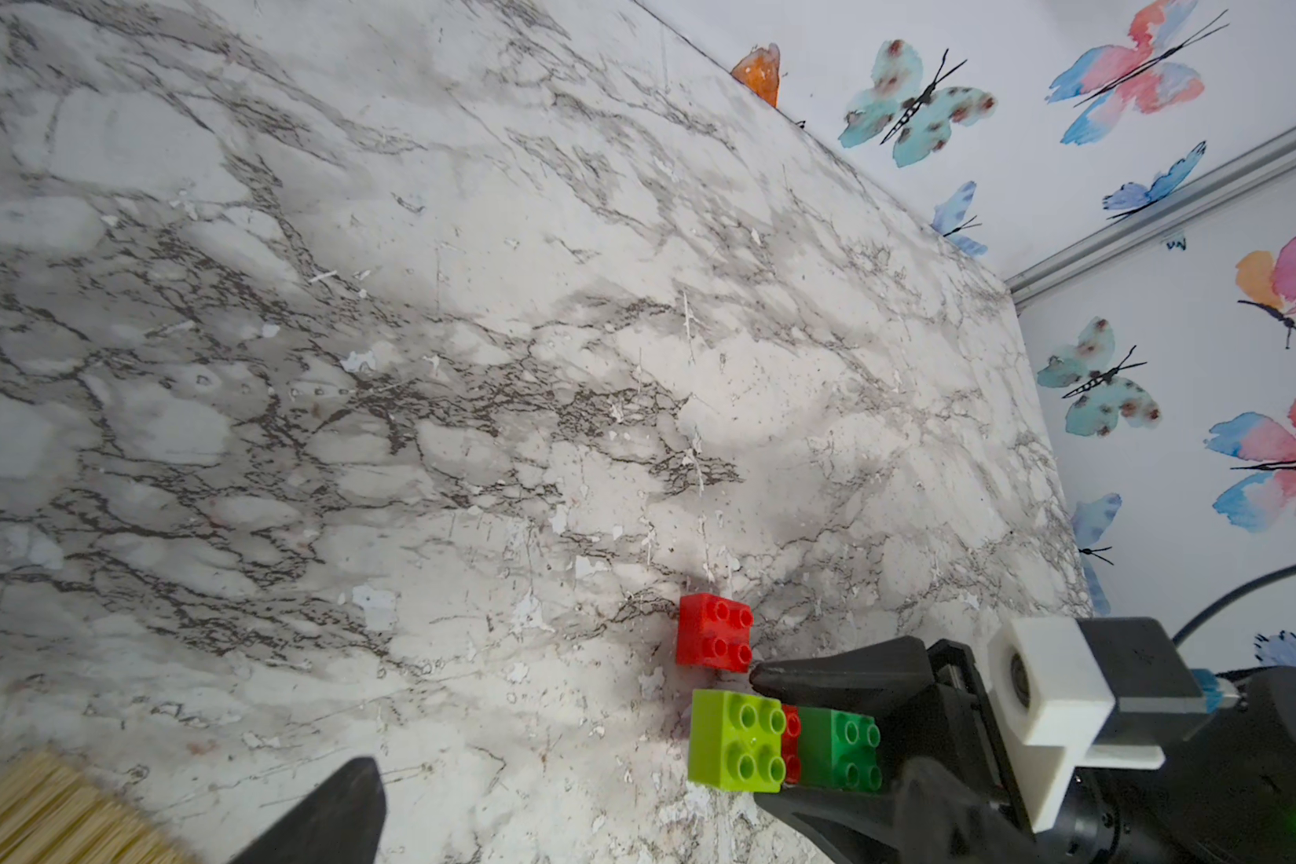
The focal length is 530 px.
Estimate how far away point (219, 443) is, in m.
0.178
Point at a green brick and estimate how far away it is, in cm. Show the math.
Pixel: (737, 721)
Opposite edges: (689, 738), (780, 743)
Apparent span = √((780 − 689)² + (743 − 738)²) = 91 px
Physical span ≈ 3.3 cm
Depth = focal length × physical span ÷ apparent span = 530 × 3.3 ÷ 91 = 19.2 cm
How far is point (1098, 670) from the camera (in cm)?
15.0
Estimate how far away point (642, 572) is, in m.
0.261
